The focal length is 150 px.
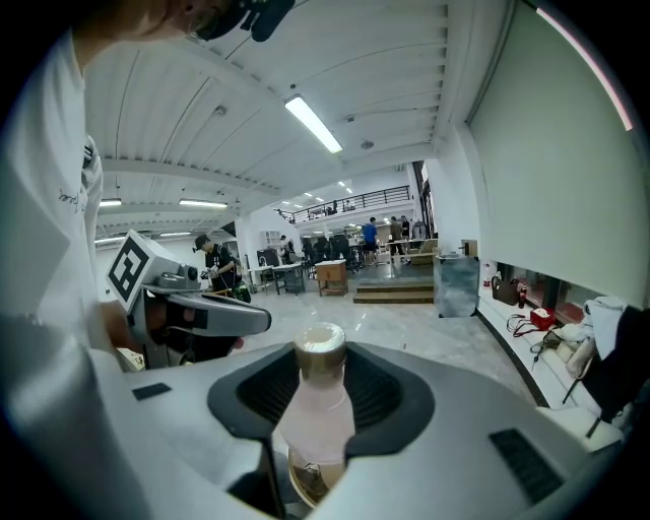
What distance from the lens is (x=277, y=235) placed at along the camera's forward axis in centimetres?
507.9

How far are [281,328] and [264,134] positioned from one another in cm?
283.5

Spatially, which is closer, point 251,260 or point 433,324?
point 433,324

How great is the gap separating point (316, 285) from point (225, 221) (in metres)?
3.807

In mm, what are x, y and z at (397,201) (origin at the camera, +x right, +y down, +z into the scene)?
(2164, -1925, 4171)

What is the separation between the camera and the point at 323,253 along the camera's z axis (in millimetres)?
4321

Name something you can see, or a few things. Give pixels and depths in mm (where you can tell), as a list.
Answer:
- cap [320,345]: 92 mm
- small container [320,400]

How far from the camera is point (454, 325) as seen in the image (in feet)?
4.814

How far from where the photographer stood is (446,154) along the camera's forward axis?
181.0 centimetres

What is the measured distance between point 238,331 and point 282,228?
5434 millimetres

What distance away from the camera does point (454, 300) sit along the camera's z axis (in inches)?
63.30

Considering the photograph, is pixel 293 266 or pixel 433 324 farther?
pixel 293 266

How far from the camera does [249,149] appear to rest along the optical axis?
194.1cm

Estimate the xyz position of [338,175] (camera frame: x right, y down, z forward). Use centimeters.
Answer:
(28.9, -197.2, 305.8)

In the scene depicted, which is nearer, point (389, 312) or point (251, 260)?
point (389, 312)

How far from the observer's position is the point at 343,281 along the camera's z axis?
10.657 ft

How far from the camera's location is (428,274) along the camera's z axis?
9.577 feet

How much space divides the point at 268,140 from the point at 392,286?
322.2 cm
